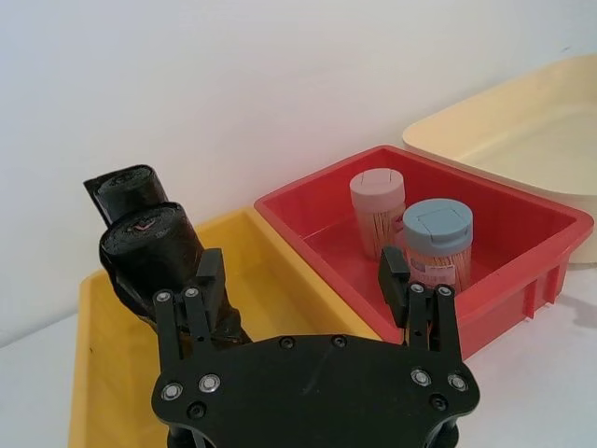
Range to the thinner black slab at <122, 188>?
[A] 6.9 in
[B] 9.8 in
[B] 9.8 in
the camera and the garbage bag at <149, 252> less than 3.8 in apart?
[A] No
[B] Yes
[A] No
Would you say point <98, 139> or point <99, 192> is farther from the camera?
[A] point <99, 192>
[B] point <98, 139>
[B] point <98, 139>
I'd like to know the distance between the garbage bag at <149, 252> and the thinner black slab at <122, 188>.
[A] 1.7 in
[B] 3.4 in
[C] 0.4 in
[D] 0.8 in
[B] 3.4 in
